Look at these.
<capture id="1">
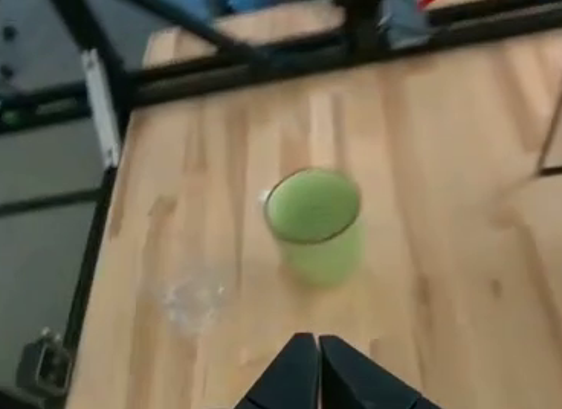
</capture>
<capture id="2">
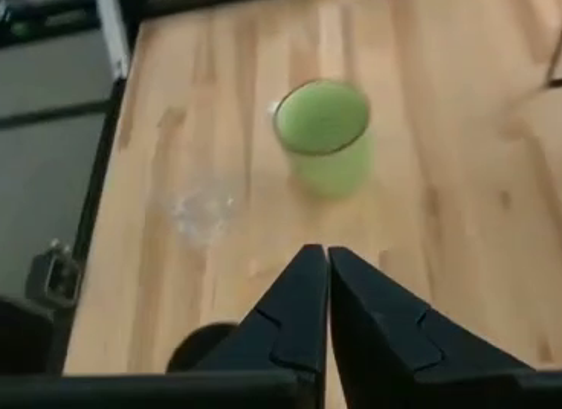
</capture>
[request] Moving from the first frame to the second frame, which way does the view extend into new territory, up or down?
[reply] Down.
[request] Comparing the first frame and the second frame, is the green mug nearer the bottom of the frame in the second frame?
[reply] No.
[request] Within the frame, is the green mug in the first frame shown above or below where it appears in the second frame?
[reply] Below.
